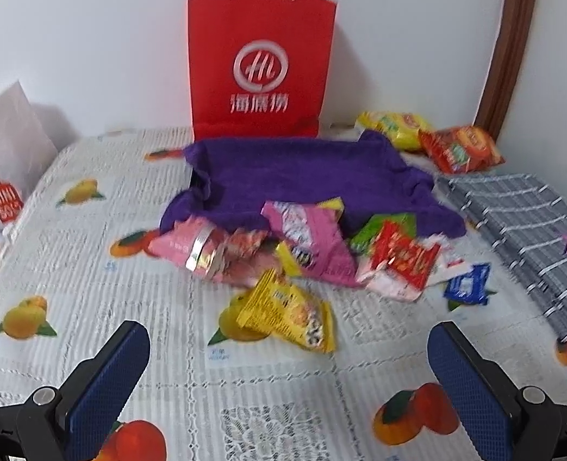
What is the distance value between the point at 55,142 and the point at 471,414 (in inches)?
31.88

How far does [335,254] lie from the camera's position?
0.339 metres

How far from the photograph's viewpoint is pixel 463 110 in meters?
0.730

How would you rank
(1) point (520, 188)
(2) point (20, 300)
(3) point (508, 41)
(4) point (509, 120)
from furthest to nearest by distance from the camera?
(4) point (509, 120)
(3) point (508, 41)
(1) point (520, 188)
(2) point (20, 300)

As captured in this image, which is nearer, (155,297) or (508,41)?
(155,297)

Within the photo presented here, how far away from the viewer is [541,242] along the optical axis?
0.382 metres

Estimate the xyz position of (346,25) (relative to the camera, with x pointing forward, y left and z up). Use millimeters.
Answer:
(563, -123, 405)

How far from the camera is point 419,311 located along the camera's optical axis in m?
0.324

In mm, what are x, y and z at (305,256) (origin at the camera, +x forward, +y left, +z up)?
(320, -21, -25)

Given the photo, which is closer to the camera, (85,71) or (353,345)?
(353,345)

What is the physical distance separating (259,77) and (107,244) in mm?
341

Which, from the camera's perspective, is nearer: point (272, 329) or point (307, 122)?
point (272, 329)

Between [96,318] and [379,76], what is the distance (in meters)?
0.678

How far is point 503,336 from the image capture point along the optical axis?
0.295 m

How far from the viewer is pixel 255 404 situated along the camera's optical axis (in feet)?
0.794

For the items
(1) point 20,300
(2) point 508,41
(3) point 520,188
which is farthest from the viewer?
(2) point 508,41

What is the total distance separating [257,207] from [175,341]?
0.217m

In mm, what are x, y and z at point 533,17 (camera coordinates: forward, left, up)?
(493, -584, 500)

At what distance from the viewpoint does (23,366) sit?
0.754 ft

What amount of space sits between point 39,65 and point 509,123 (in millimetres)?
1089

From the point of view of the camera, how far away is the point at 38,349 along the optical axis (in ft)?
0.815

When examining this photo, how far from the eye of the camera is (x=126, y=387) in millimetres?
87

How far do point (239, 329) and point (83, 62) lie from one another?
0.588 m
